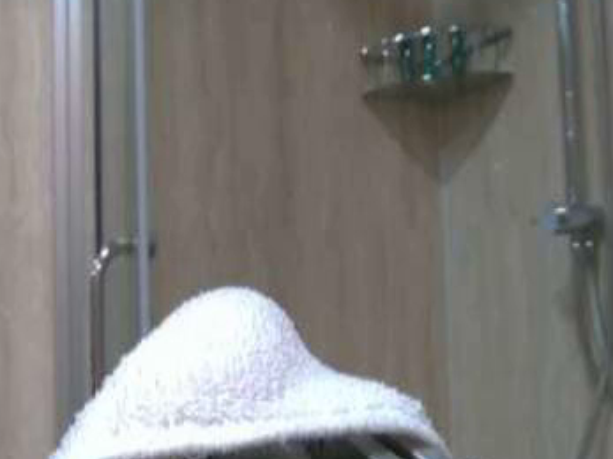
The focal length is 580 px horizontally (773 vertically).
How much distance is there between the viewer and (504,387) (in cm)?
120.7

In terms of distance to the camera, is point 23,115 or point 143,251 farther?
point 23,115

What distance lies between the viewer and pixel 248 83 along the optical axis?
1192 millimetres

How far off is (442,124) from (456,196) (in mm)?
132

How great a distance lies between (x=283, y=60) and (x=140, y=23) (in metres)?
0.62

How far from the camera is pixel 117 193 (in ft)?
2.13

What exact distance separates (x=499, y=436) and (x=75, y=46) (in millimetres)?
1000

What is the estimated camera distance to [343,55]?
1.30m

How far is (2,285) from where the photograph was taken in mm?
955

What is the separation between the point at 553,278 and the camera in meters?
1.12

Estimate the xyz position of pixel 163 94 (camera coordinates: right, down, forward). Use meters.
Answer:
(-0.265, -0.186, 1.033)

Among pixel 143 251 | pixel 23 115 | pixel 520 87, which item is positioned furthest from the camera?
pixel 520 87

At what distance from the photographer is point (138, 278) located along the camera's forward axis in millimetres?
618

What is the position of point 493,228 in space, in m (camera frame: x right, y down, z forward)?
(0.379, -0.002, 1.244)

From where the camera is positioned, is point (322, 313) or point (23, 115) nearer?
point (23, 115)

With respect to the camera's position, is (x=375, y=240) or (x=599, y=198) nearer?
(x=599, y=198)

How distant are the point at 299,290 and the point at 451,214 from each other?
384mm

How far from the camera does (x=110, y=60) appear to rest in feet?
2.18

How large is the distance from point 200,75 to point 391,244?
0.51 metres

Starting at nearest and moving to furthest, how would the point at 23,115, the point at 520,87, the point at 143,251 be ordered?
the point at 143,251, the point at 23,115, the point at 520,87

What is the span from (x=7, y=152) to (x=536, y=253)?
38.91 inches

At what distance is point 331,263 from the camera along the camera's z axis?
1.26 metres

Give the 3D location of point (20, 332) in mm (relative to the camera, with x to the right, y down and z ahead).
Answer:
(-506, 138, 964)
